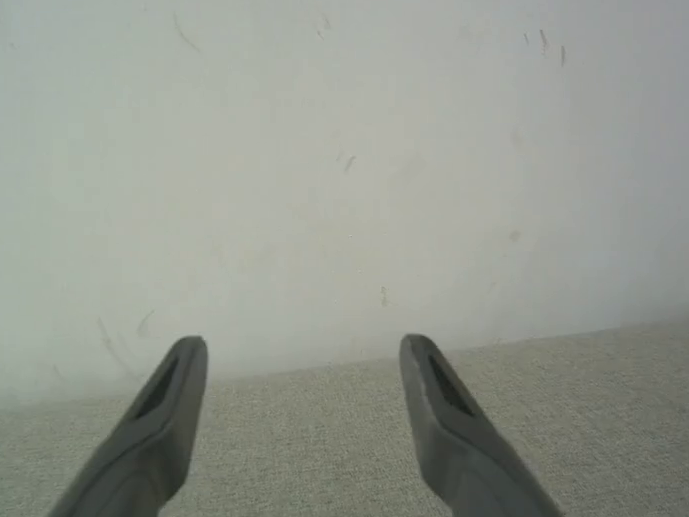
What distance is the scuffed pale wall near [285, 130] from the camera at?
That's 14.8 in.
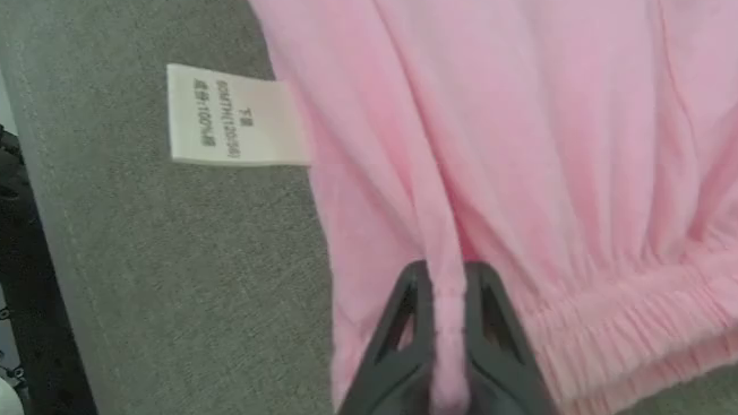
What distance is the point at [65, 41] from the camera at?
That's 9.7 in.
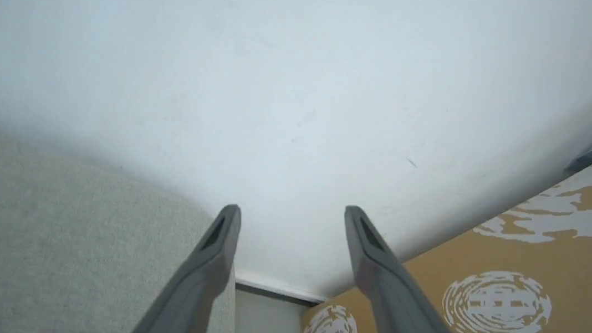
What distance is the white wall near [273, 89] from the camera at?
That's 13.9 in.
